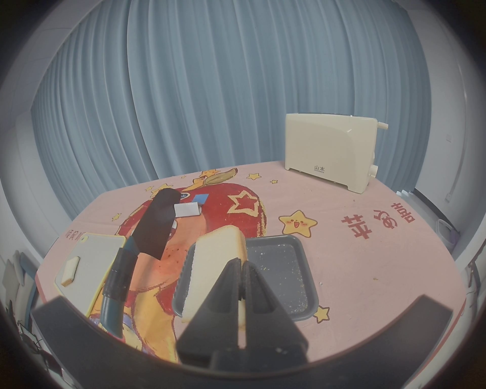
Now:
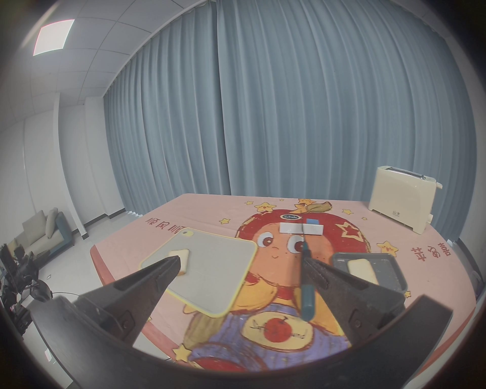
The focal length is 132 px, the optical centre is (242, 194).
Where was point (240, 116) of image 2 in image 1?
[151, 93]
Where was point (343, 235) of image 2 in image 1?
[231, 210]
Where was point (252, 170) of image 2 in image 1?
[173, 149]
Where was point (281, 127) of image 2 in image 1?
[194, 95]
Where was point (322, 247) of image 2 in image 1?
[192, 232]
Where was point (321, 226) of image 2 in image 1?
[197, 204]
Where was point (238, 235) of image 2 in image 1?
[118, 232]
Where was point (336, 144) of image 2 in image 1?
[259, 104]
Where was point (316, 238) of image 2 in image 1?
[191, 221]
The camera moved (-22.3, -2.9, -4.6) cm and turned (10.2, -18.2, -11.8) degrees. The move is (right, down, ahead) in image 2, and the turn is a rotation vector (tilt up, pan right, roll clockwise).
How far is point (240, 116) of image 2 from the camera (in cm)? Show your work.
Match in image 1: (151, 93)
Lens distortion: too large to triangulate
Depth ≈ 97.5 cm
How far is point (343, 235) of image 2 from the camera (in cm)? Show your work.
Match in image 1: (231, 210)
Lens distortion: too large to triangulate
Depth ≈ 29.1 cm
